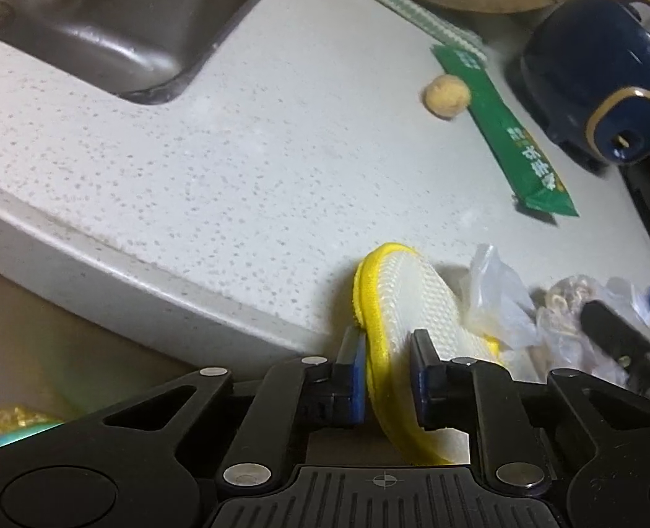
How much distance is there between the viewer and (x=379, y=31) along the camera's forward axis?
1.406ft

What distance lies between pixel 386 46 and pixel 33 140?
0.34 meters

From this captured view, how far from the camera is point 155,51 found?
1.736 ft

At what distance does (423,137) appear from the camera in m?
0.35

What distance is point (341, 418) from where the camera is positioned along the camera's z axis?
0.10 meters

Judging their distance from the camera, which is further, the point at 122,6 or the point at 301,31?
the point at 122,6

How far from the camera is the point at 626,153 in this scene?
1.517 feet

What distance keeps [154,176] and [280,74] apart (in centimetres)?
13.9

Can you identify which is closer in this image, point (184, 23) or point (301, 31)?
point (301, 31)

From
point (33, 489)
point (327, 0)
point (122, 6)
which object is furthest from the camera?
point (122, 6)

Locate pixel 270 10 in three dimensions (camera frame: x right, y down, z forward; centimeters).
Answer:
(-5.2, -21.1, 34.9)

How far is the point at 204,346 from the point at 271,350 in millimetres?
30

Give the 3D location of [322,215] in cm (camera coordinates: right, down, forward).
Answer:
(-0.2, -2.6, 24.7)

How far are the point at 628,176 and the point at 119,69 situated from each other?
75.3 centimetres

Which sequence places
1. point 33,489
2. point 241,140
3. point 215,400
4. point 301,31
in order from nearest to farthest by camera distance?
point 33,489
point 215,400
point 241,140
point 301,31

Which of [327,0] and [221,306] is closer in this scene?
[221,306]

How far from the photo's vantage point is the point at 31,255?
0.17 metres

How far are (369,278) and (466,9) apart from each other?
0.50 meters

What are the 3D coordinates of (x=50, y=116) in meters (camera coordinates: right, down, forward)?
(-0.139, -0.069, 0.192)

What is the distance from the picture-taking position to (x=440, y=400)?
4.12 inches

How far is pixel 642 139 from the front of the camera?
0.44 m

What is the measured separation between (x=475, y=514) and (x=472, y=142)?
0.38 metres

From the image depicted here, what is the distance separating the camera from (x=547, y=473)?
59 millimetres
